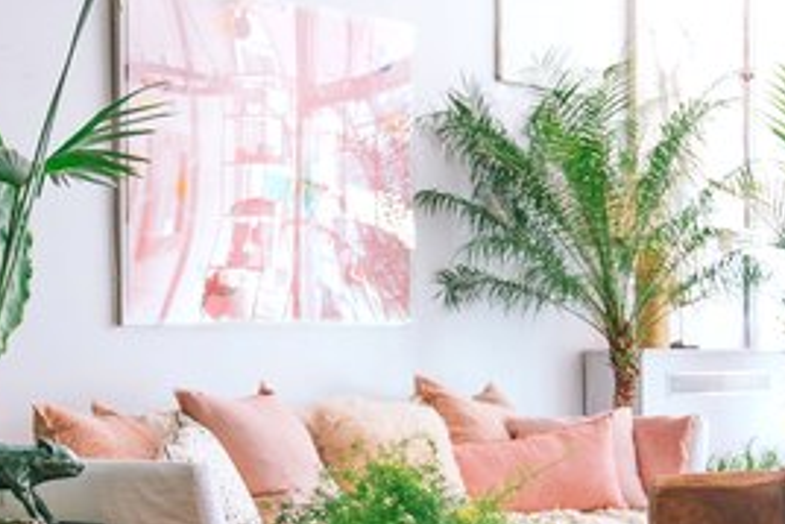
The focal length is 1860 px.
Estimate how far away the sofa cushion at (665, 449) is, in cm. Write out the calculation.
Opposite edges: (647, 416), (647, 494)
Real span ≈ 30.2 cm
Apparent span = 494 − 416 = 78 px
Distance = focal length × real span ÷ apparent span = 1860 × 30.2 ÷ 78 = 720.2 cm
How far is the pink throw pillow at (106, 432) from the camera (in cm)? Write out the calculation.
Opposite edges: (32, 429), (163, 435)
Real span ≈ 37.9 cm
Apparent span = √((163 − 32)² + (435 − 429)²) = 131 px
Distance = focal length × real span ÷ apparent span = 1860 × 37.9 ÷ 131 = 538.1 cm
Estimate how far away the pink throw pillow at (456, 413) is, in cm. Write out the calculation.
Opposite edges: (415, 396), (508, 428)
Real span ≈ 36.3 cm
Apparent span = √((508 − 415)² + (428 − 396)²) = 98 px
Distance = focal length × real span ÷ apparent span = 1860 × 36.3 ÷ 98 = 689.0 cm
